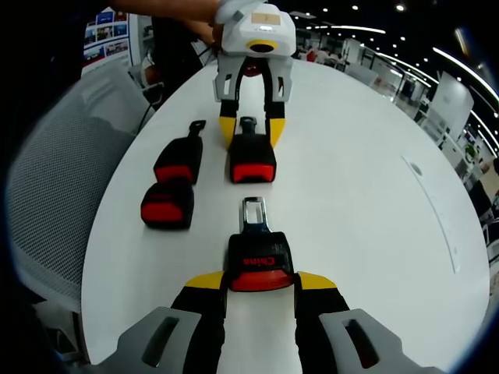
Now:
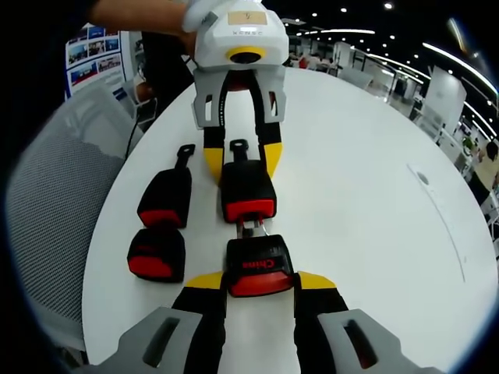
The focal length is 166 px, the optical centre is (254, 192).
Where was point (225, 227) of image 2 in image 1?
[231, 187]
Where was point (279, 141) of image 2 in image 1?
[283, 117]
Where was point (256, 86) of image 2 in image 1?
[267, 71]
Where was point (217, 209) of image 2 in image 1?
[225, 170]
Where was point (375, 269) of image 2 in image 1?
[366, 235]
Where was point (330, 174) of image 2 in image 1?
[327, 151]
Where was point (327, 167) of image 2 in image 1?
[325, 146]
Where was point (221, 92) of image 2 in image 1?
[239, 73]
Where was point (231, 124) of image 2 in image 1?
[243, 103]
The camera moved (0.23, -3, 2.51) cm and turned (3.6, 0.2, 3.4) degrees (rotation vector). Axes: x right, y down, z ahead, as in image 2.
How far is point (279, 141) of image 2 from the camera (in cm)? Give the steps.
In image 1: (283, 117)
Lens distortion: too large to triangulate
Depth by eye ≈ 18.1 cm
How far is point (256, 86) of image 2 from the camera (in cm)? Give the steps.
In image 1: (267, 71)
Lens distortion: too large to triangulate
Depth by eye ≈ 15.1 cm
